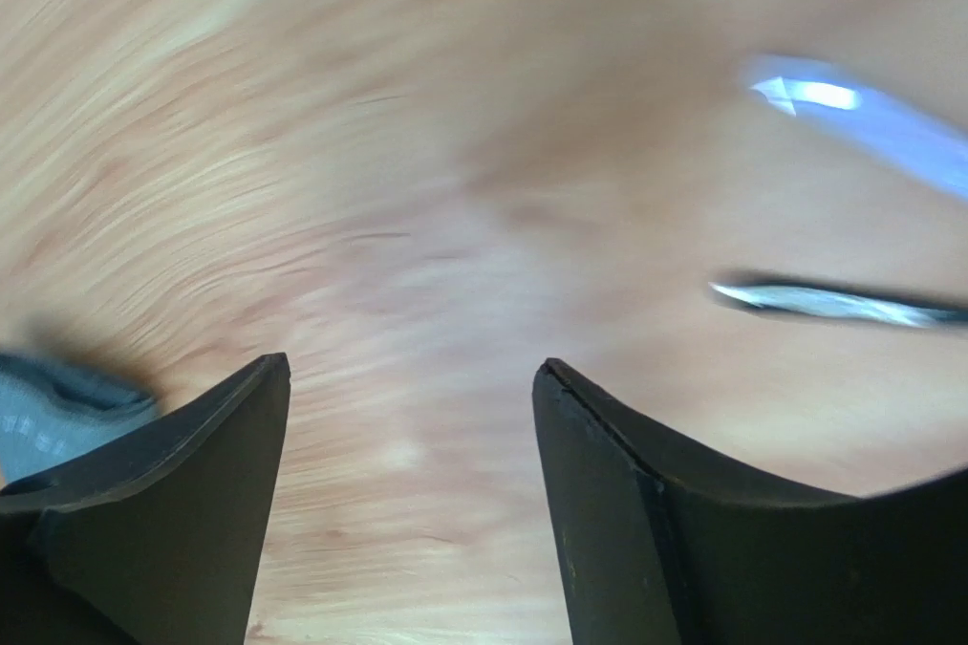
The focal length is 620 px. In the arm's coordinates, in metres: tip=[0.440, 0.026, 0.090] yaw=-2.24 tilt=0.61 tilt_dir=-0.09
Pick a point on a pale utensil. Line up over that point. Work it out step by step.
Pale utensil: at (896, 130)
Spot straight below the gripper: (484, 273)
Gap right in the picture ≈ 0.107 m
Gap up in the picture ≈ 0.052 m
Picture right, in the arm's axes = (cos(yaw), sin(yaw)) = (cos(-2.24), sin(-2.24)) = (-0.620, -0.784)
Picture up, in the arm's axes = (-sin(yaw), cos(yaw)) = (0.784, -0.620)
Move = gap right × picture right + gap up × picture up = 0.107 × (-0.620, -0.784) + 0.052 × (0.784, -0.620) = (-0.026, -0.116) m
Goal = tip + move = (0.440, 0.026) + (-0.026, -0.116) = (0.414, -0.090) m
Length of the move = √((-0.026)² + (-0.116)²) = 0.119 m
Lined up before the move (within 0.02 m)? 0.119 ≥ 0.02, so no
